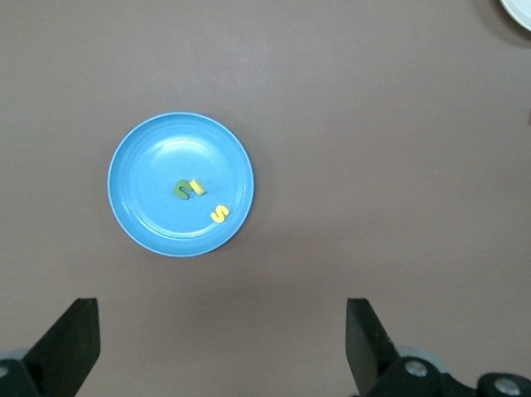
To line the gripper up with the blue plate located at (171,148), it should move 100 mm left and 25 mm up.
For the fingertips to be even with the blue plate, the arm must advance 425 mm.
